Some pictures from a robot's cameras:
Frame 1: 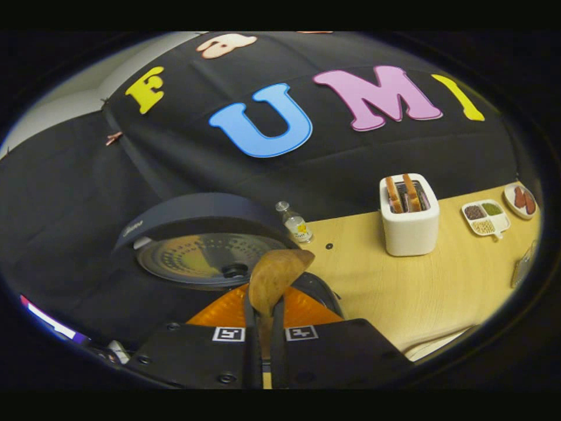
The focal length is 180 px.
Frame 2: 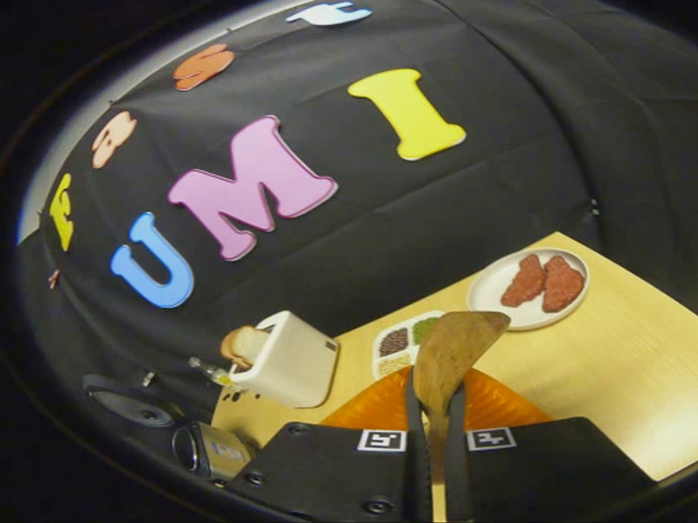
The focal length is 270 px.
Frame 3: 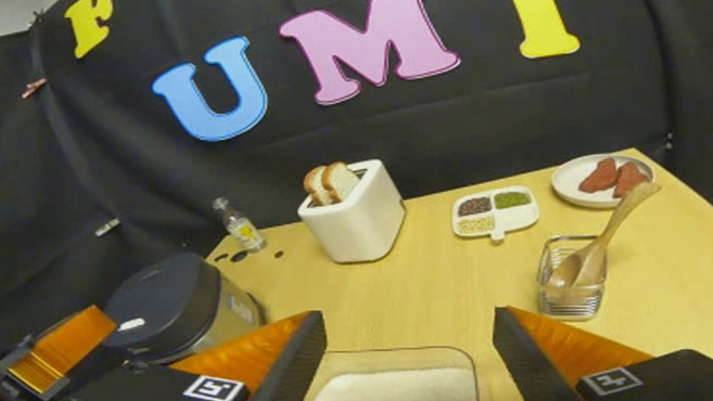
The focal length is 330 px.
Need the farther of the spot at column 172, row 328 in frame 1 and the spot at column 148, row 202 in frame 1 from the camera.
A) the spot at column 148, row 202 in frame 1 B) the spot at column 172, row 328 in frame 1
A

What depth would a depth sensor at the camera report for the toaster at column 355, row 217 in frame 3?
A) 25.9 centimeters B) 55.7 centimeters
B

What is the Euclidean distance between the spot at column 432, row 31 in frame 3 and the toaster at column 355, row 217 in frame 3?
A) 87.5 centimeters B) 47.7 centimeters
B

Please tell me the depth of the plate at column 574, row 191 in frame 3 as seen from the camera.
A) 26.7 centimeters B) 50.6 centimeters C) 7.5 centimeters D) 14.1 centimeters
B

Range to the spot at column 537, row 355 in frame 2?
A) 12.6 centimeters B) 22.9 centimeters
B

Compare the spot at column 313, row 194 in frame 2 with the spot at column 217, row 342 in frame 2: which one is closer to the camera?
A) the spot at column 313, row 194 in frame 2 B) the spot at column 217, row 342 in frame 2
A

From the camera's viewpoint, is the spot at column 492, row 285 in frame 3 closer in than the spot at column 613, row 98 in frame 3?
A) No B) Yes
B

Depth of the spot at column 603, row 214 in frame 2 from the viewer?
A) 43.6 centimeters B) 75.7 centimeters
A

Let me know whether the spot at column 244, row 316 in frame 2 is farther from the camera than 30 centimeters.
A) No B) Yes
B

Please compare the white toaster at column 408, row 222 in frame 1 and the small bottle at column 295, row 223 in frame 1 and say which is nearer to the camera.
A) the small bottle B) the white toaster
B

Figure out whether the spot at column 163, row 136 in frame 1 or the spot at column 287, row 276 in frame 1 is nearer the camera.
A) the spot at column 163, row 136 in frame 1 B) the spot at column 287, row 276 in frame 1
B

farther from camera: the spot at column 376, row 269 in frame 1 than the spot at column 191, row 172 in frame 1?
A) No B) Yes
A

